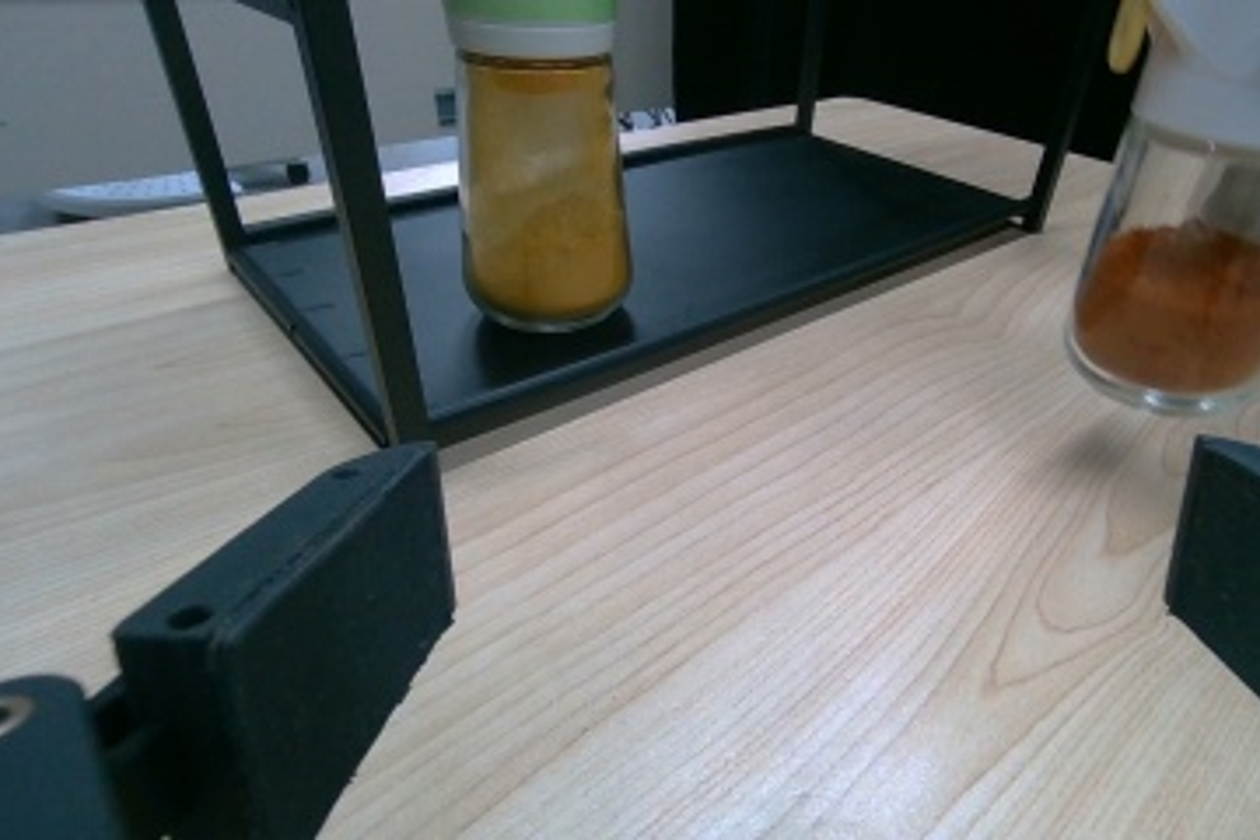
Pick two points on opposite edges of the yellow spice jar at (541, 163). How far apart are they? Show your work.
Physical size: about 5.8 cm
Opposite edges: (458, 169), (616, 159)
Apparent size = sqrt((616 - 458)^2 + (169 - 159)^2) = 158 px
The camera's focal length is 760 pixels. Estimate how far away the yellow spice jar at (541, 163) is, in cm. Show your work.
Distance from the camera = focal length * physical size / apparent size = 760 * 5.8 / 158 = 27.9 cm
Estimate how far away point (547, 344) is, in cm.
30.5
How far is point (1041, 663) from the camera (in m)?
0.20
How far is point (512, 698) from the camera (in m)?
0.19
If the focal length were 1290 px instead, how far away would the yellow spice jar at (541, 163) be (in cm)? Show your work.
Distance from the camera = focal length * physical size / apparent size = 1290 * 5.8 / 158 = 47.4 cm
